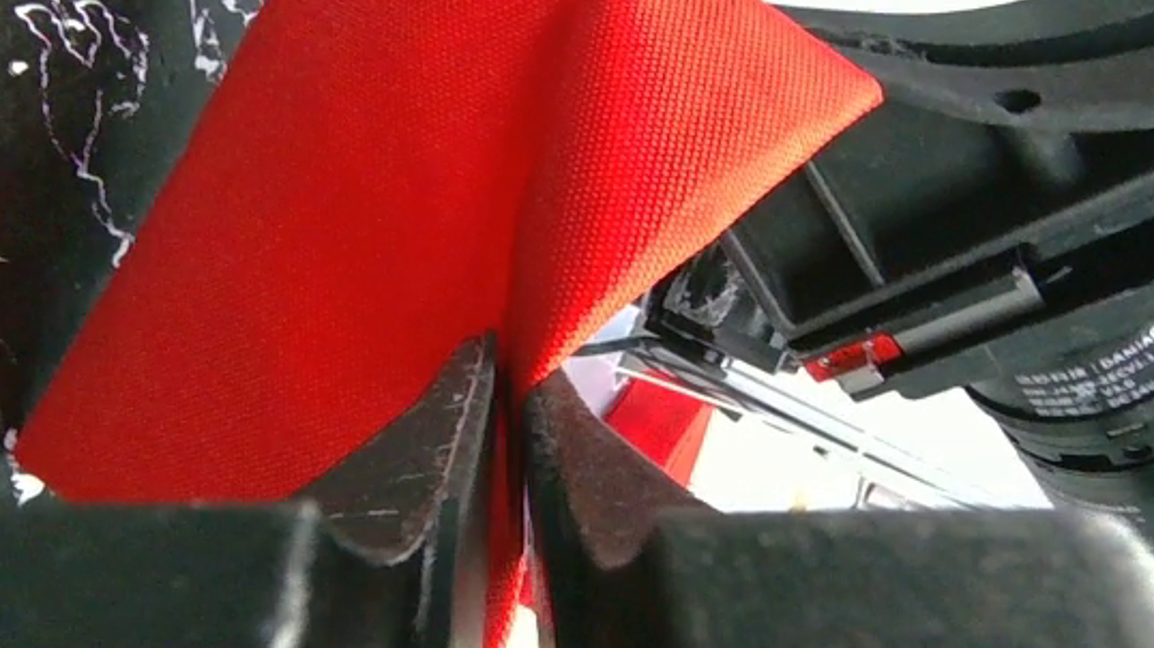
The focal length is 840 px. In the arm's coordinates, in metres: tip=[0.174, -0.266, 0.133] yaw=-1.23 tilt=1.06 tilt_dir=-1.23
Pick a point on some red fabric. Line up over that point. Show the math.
Red fabric: at (500, 99)
Where the gripper would land: (195, 205)
Offset right in the image ≈ 0.023 m
Offset up in the image ≈ 0.037 m
Image right, in the arm's axes = (cos(yaw), sin(yaw)) = (cos(-1.23), sin(-1.23)) = (0.334, -0.942)
Image up, in the arm's axes = (-sin(yaw), cos(yaw)) = (0.942, 0.334)
Move = offset right * image right + offset up * image up = 0.023 * (0.334, -0.942) + 0.037 * (0.942, 0.334) = (0.043, -0.009) m
New position = tip + move = (0.174, -0.266) + (0.043, -0.009) = (0.217, -0.275) m
Distance to move = sqrt(0.043^2 + (-0.009)^2) = 0.044 m
Lined up before moving (within 0.02 m)? 0.044 >= 0.02, so no
